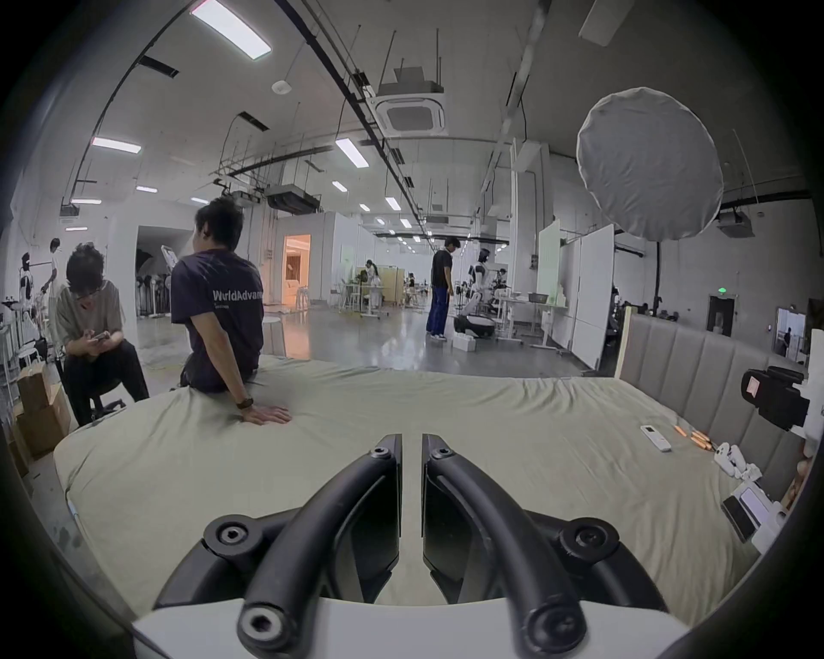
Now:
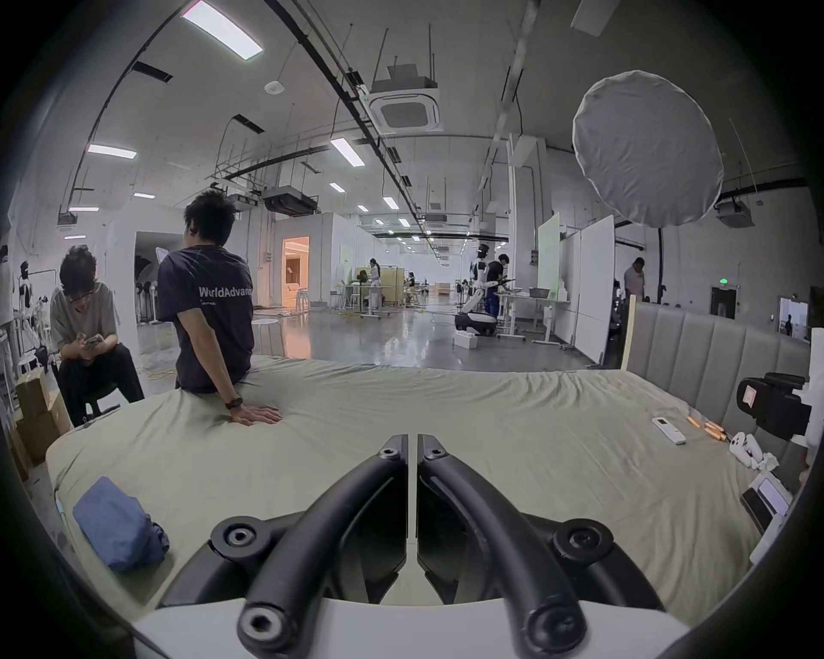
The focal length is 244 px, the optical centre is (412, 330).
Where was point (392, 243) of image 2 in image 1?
[393, 243]
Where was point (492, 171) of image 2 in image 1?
[494, 175]
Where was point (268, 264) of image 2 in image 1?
[269, 261]
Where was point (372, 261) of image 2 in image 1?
[369, 262]
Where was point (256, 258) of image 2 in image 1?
[257, 255]
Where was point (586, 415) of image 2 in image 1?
[578, 421]
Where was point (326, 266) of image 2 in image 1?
[327, 264]
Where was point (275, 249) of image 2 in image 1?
[276, 246]
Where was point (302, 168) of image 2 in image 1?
[305, 167]
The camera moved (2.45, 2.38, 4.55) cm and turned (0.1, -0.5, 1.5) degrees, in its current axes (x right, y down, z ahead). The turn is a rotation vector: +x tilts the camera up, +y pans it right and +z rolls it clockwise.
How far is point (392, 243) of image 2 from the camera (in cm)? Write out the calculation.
Match in image 1: (393, 243)
Lens distortion: small
With the camera's turn undone = (393, 243) rotated by (-0.1, 0.5, -1.5) degrees = (393, 244)
Parallax in x = 393 - 392 = 1 px, too small to triangulate
Depth by eye ≈ 720.8 cm
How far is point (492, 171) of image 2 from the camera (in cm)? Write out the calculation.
Match in image 1: (494, 175)
Lens distortion: too large to triangulate
Depth by eye ≈ 577.5 cm
